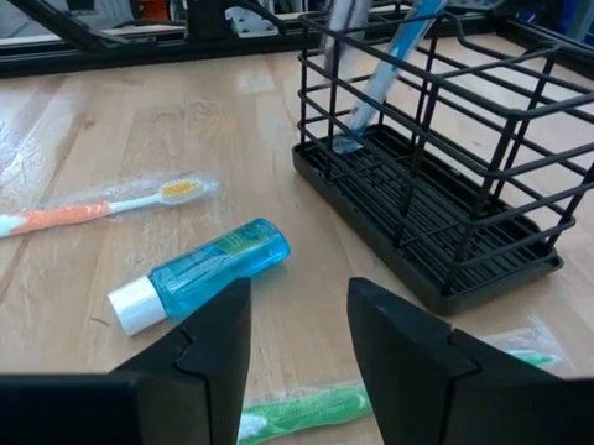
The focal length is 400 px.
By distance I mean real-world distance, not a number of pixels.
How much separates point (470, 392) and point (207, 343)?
1.57 inches

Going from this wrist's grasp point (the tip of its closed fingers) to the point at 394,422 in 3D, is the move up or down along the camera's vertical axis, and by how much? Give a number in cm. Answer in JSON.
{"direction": "down", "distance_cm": 2.0}

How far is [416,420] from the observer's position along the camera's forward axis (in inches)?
2.78

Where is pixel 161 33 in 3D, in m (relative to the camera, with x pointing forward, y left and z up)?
(0.492, 0.173, 0.241)

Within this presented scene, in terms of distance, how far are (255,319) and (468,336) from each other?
13.1cm

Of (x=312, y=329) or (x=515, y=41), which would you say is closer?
(x=312, y=329)

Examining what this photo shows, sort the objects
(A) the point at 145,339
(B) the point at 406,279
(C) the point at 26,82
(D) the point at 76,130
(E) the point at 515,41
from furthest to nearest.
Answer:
(E) the point at 515,41 → (C) the point at 26,82 → (D) the point at 76,130 → (B) the point at 406,279 → (A) the point at 145,339

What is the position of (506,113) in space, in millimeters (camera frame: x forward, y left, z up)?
(129, -64, 34)

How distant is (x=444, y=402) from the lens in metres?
0.062

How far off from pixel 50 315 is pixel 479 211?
0.658 ft

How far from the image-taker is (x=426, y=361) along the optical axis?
6.6cm

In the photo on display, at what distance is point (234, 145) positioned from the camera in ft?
1.046

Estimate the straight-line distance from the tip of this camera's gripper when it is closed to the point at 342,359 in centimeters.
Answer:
8.0

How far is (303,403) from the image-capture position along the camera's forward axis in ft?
0.507

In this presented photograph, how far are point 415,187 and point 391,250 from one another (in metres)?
0.039

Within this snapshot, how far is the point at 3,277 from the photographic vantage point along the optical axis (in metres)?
0.206

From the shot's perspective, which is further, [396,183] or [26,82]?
[26,82]

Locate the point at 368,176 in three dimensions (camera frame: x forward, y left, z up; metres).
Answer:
(0.270, -0.046, 0.031)

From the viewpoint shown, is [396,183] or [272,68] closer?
[396,183]

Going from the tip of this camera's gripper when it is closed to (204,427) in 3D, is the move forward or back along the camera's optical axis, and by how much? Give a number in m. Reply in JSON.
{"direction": "back", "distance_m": 0.055}

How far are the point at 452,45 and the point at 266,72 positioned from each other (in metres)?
0.235

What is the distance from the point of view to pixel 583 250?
0.758 feet

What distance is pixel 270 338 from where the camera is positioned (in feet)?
0.601

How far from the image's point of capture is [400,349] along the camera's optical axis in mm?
75

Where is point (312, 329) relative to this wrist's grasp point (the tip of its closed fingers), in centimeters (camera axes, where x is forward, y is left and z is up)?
(7.8, -0.6, -3.1)

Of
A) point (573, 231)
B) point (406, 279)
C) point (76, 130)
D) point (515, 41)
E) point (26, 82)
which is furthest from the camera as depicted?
point (515, 41)

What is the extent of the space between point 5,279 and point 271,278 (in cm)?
14.8
